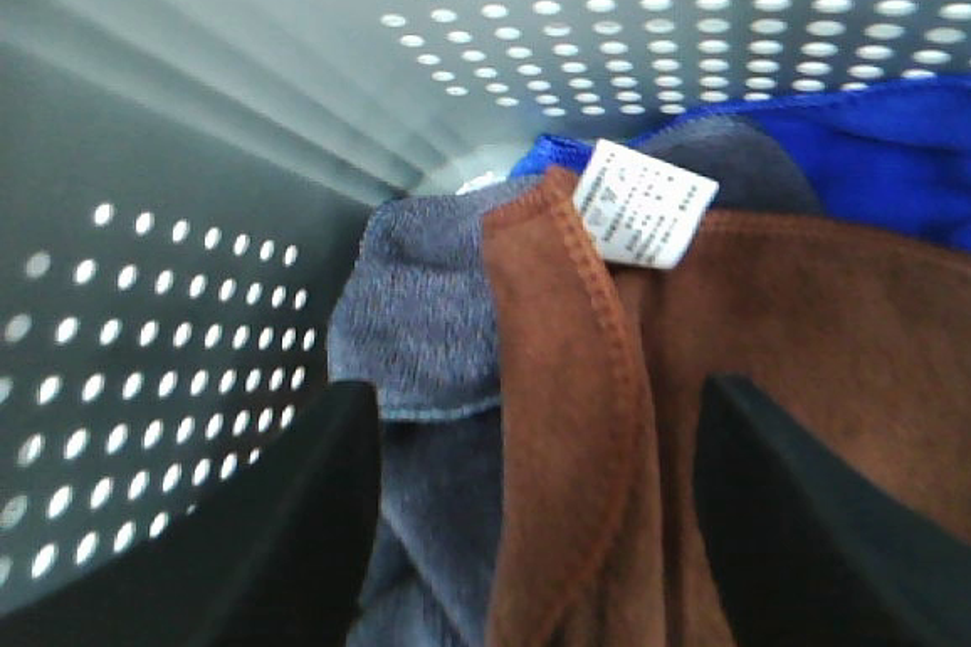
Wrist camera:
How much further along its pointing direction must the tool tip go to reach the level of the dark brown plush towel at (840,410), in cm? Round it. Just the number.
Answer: 3
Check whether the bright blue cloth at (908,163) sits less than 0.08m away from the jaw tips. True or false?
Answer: False.
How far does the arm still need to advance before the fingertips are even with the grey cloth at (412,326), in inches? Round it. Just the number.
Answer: 3
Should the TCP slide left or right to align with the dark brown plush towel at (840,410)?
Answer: right
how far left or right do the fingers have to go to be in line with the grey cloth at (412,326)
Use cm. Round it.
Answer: 3 left
